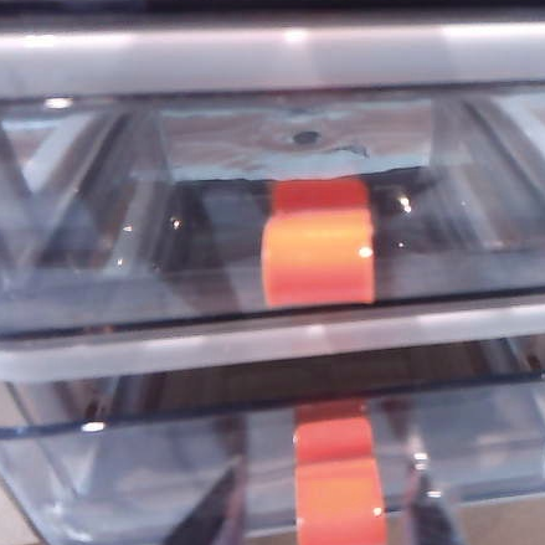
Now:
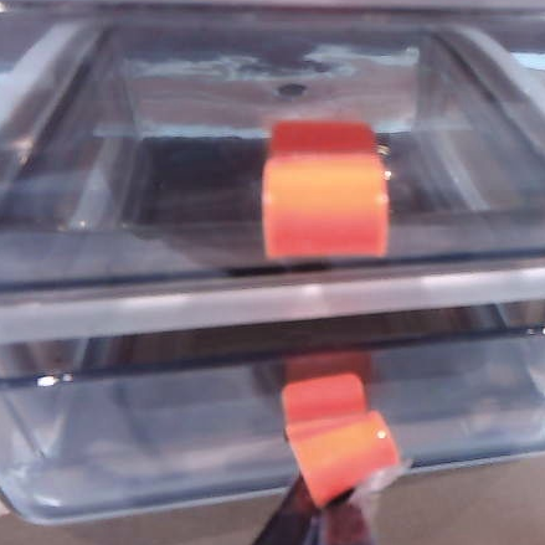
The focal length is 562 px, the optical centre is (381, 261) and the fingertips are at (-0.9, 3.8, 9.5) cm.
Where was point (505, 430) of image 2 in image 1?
[515, 470]
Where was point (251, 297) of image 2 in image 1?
[262, 337]
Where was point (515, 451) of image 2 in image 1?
[526, 491]
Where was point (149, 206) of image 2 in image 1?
[181, 245]
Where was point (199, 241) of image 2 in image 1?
[216, 286]
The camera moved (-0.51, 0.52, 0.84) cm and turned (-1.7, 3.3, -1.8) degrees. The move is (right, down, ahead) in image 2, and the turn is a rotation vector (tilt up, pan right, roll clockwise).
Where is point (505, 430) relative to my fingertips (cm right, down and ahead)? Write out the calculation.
Match in image 1: (515, 470)
Lens distortion: small
Without the rotation = (515, 470) rotated by (1.7, -3.3, 1.8) degrees = (474, 452)
Parallax in x = 474 - 505 = -31 px
Pixels from centre = 474 - 381 = 93 px
Depth = (focal length * move right - pixels from centre * move ahead) / parallax = (562 * (-0.51) - 93 * 0.84) / (-31) = (-286.62 - 78.12) / (-31) = -364.74 / (-31) = 11.8 cm
Right of the camera = (x - centre x) * depth / focal length = (505 - 381) * 11.8 / 562 = 2.6 cm
Down from the camera = (y - centre y) * depth / focal length = (430 - 261) * 11.8 / 562 = 3.5 cm
Offset = (right, down, depth) - fingertips = (2.6, 3.5, 11.8) - (-0.9, 3.8, 9.5) = (3.5, -0.3, 2.3) cm
Between the fingers? no
